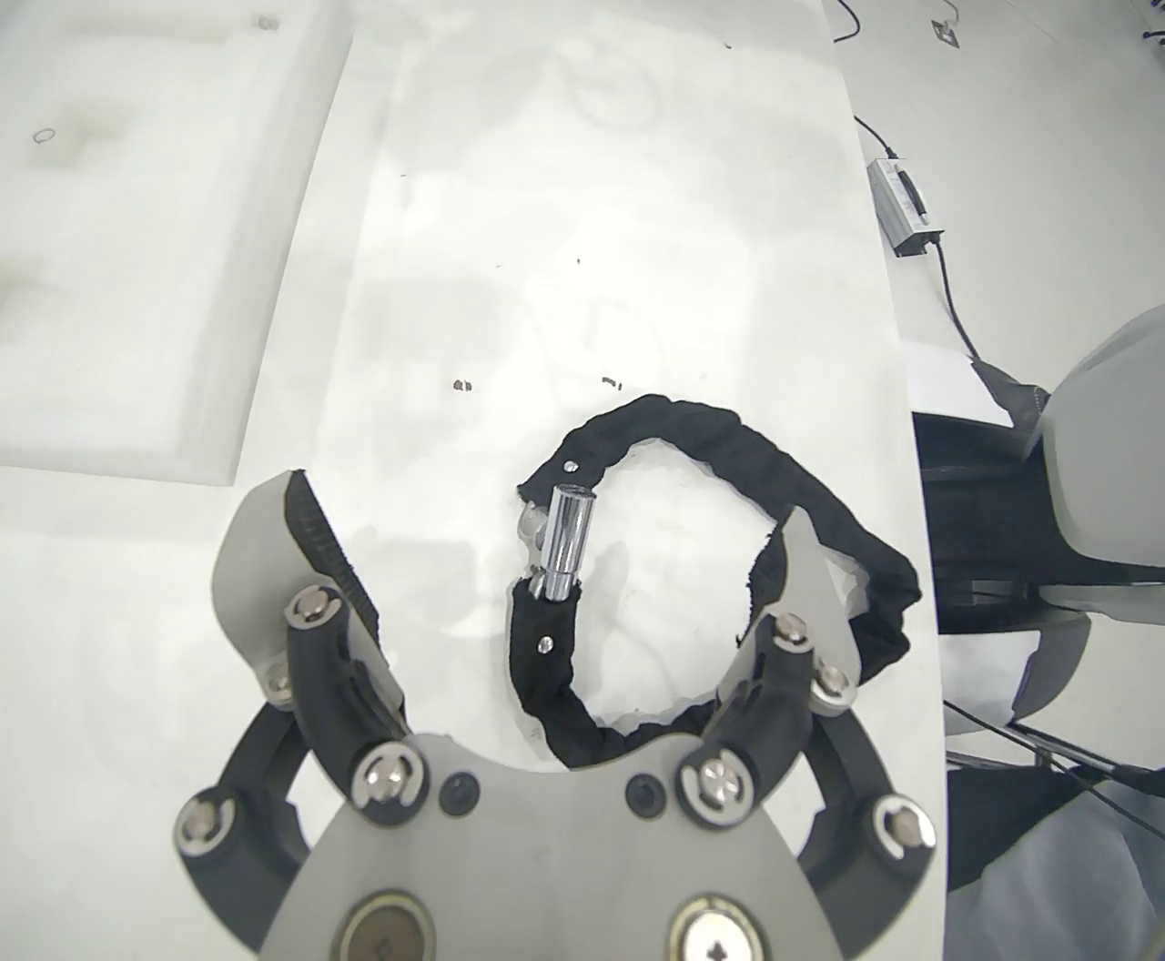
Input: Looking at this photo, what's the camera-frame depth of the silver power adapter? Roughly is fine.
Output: 111 centimeters
